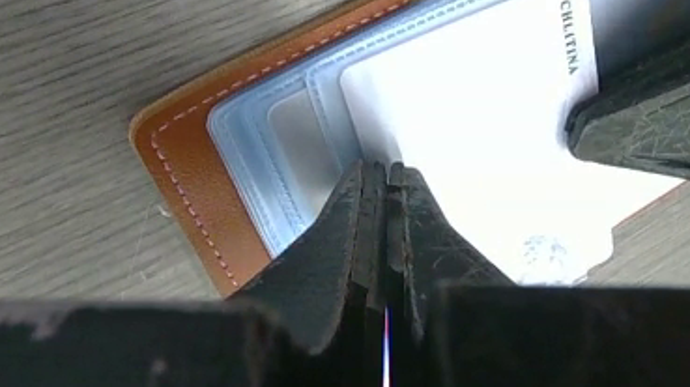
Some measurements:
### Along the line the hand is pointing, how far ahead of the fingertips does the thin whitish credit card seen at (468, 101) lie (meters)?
0.015 meters.

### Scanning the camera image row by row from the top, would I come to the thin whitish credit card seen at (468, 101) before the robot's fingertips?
Yes.

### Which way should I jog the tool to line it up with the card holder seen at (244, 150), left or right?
Left.

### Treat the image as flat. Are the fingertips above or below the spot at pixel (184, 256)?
Above.

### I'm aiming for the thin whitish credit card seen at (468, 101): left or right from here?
Right.

